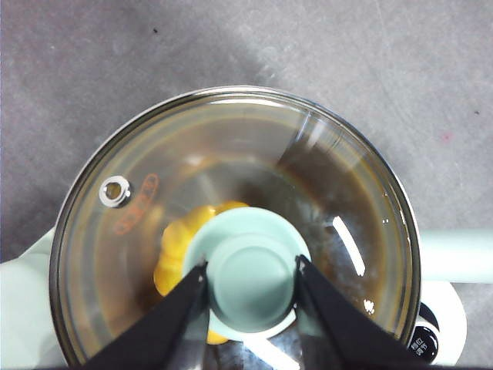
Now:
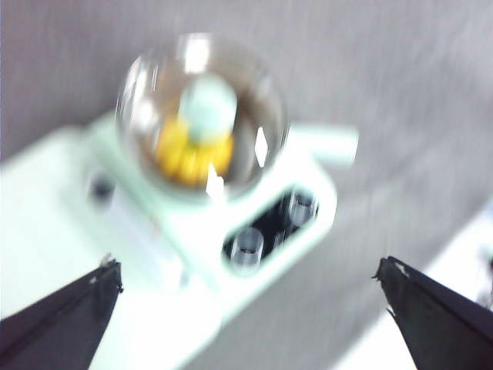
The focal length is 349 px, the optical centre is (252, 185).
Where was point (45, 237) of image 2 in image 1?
out of view
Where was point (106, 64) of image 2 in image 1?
[75, 95]
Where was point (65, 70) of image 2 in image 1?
[14, 113]
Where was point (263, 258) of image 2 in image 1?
out of view
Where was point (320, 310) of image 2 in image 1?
out of view
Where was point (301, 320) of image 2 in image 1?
out of view
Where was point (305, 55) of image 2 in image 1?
[392, 42]
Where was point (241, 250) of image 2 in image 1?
out of view
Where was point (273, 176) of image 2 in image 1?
hidden
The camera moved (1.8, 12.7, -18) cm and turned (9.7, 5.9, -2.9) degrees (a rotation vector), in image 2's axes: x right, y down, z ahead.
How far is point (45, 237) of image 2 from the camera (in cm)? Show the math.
Match in image 1: out of view, so can't triangulate
Estimated depth ≈ 32.8 cm
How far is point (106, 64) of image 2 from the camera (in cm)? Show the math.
Match in image 1: (75, 95)
Lens distortion: small
Without the rotation = (75, 95) rotated by (-9.7, -5.9, 2.9) degrees = (37, 143)
Shift in y = 143 - 64 = 79 px
Pixels from centre = 143 - 185 = -42 px
Depth = (focal length * move down - pixels from centre * move ahead) / shift = (349 * 12.7 - (-42) * (-18)) / 79 = (4432.3 - 756) / 79 = 3676.3 / 79 = 46.5 cm
